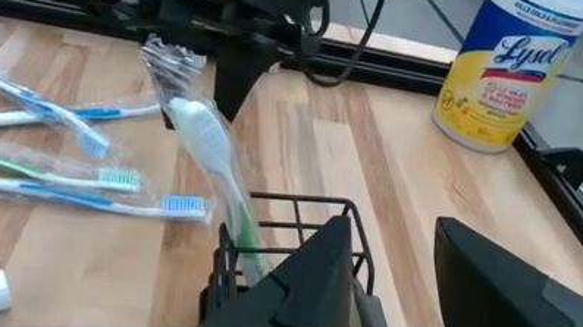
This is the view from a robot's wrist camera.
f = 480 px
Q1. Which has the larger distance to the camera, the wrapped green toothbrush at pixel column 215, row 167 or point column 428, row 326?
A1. Out of the wrapped green toothbrush at pixel column 215, row 167 and point column 428, row 326, the one further from the camera is point column 428, row 326.

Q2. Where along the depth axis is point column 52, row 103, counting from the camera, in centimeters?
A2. Point column 52, row 103 lies at roughly 43.7 cm from the camera.

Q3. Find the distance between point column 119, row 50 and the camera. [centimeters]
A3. The distance from the camera to point column 119, row 50 is 54.2 cm.

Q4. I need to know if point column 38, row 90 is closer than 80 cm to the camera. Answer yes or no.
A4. yes

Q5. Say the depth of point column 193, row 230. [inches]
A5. From where the picture was taken, point column 193, row 230 is about 14.5 in away.

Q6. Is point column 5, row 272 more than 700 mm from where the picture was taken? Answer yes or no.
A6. no

